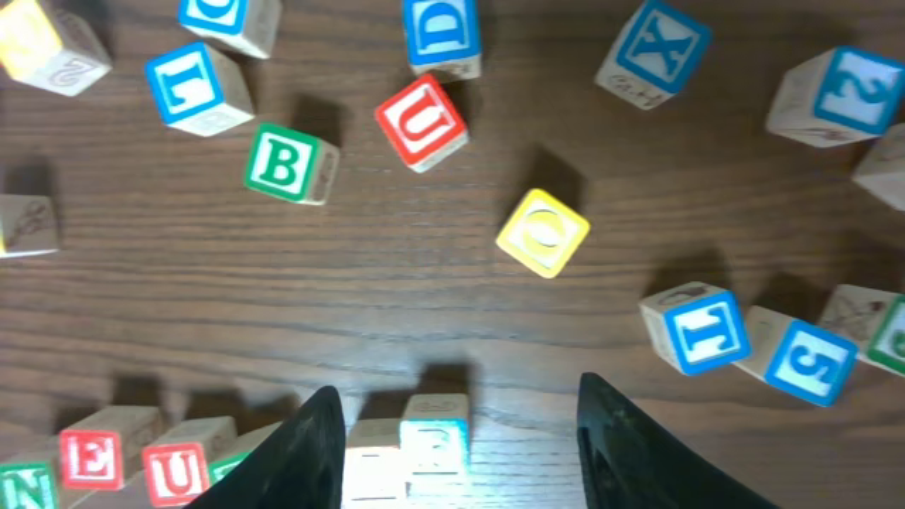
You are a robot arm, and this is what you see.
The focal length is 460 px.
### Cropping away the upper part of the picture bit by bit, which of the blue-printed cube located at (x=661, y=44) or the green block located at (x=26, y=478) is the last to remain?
the green block

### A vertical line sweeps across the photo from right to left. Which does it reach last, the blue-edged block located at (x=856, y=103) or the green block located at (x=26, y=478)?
the green block

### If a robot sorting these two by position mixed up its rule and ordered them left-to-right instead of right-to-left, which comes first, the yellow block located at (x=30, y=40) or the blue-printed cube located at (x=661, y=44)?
the yellow block

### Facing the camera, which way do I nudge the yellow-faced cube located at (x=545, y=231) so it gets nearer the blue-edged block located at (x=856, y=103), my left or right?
left

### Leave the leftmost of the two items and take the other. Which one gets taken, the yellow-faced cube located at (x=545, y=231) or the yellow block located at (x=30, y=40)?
the yellow-faced cube

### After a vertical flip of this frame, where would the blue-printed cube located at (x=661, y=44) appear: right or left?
right

